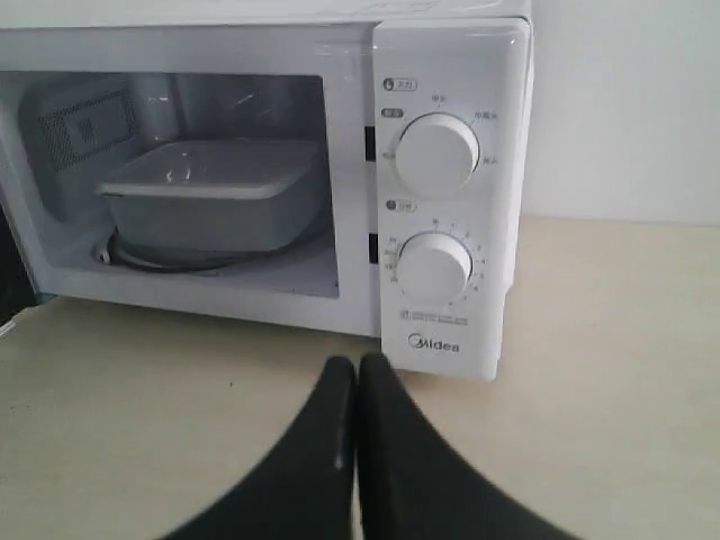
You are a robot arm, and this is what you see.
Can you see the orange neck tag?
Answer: No
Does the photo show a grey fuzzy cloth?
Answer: No
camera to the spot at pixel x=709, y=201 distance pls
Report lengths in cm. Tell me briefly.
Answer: From the viewpoint of this photo, the spot at pixel x=709, y=201 is 59 cm away.
